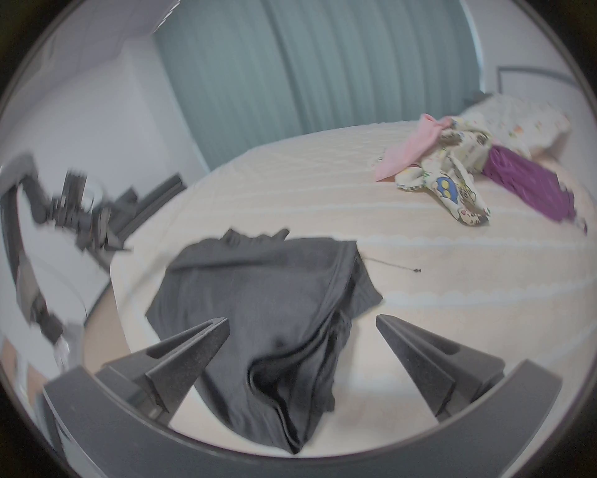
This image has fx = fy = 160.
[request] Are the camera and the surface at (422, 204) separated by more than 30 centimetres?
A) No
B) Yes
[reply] A)
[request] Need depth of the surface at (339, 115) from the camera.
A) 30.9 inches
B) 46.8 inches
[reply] B)
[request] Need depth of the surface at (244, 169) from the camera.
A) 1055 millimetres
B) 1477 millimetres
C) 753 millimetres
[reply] C)
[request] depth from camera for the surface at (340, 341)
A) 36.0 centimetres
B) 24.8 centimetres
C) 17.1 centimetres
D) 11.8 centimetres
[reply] D)
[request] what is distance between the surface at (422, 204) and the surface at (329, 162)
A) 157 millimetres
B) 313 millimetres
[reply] B)
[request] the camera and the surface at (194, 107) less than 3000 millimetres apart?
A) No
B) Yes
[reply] B)
